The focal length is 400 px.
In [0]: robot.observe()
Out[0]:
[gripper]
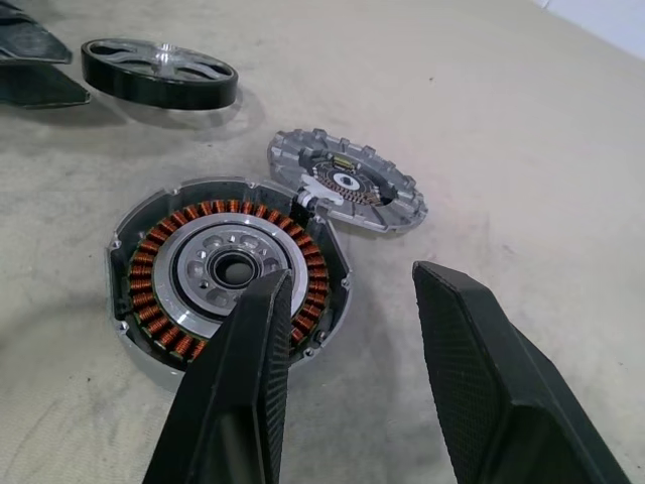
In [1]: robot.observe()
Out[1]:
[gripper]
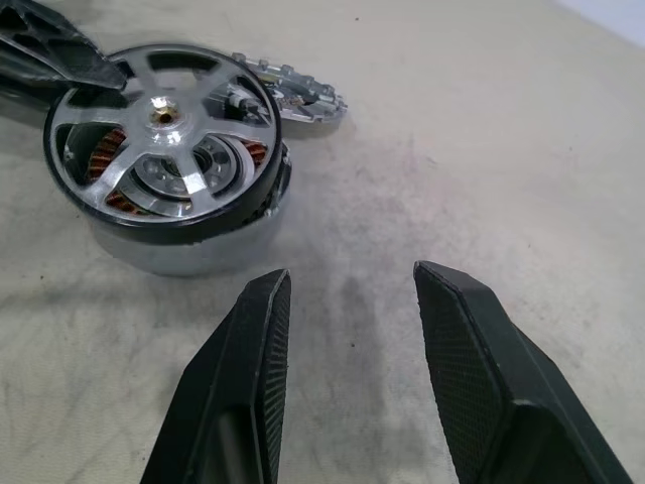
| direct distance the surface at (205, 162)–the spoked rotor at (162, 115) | 0.02 metres |
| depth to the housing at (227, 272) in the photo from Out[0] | 0.16 metres |
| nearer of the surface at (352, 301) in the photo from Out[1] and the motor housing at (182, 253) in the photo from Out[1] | the motor housing at (182, 253) in the photo from Out[1] |
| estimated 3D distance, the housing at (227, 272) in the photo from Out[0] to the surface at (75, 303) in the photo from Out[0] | 0.06 metres |
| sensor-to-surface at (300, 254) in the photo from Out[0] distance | 0.16 metres |
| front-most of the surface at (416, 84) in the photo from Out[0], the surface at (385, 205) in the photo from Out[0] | the surface at (385, 205) in the photo from Out[0] |
